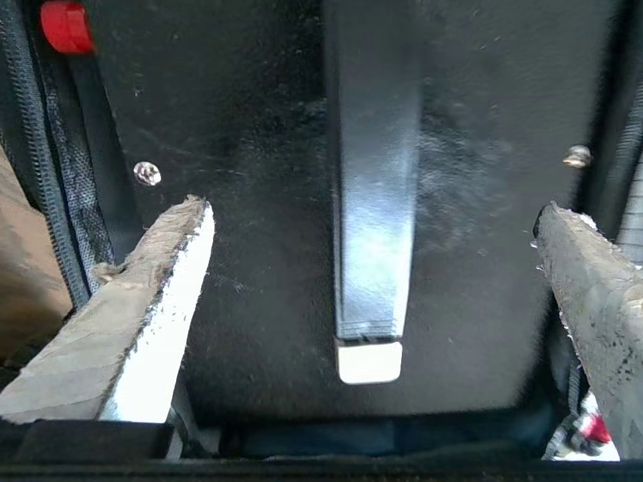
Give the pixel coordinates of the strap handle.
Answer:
[372,201]

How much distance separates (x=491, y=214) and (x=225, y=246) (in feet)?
0.33

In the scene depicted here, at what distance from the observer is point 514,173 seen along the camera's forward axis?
0.508ft

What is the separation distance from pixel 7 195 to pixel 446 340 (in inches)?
12.20

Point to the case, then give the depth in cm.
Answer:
(256, 101), 13.9 cm

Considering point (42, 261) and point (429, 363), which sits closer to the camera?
point (429, 363)

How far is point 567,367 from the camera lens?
0.20 meters

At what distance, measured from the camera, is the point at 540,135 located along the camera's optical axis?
149mm

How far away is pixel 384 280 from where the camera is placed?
0.15m

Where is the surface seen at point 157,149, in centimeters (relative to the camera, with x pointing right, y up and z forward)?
(-5.4, 3.0, 14.5)

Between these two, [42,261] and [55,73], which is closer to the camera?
[55,73]

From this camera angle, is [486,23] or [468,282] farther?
[468,282]

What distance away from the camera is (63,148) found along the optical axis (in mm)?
148

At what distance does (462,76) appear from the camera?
0.456 ft

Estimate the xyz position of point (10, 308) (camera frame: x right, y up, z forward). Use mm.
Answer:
(-248, -54, 351)

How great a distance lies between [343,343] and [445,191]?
0.229 feet

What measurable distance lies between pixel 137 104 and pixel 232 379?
117mm

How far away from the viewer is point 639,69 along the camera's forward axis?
137mm

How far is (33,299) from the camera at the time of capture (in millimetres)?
348
